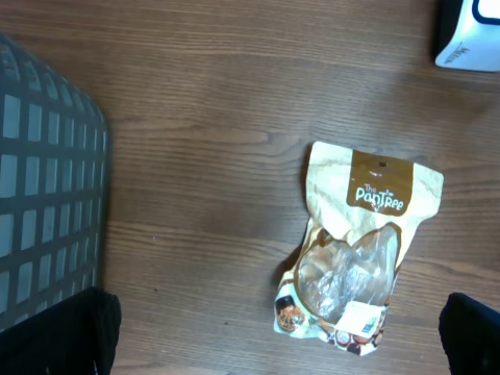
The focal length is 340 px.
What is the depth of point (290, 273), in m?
0.368
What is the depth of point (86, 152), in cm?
31.0
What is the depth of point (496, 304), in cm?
40.0
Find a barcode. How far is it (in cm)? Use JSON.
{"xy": [368, 328], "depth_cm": 37.2}
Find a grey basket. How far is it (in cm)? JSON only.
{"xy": [25, 136], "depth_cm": 21.7}
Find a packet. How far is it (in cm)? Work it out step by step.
Location: (372, 193)
Endpoints: (335, 345), (380, 156)
Apparent span = √((380 − 335)² + (345 − 156)²) = 194 px
Real span ≈ 21.3 cm
Depth = focal length × real span / apparent span = 340 × 21.3 / 194 = 37.3 cm
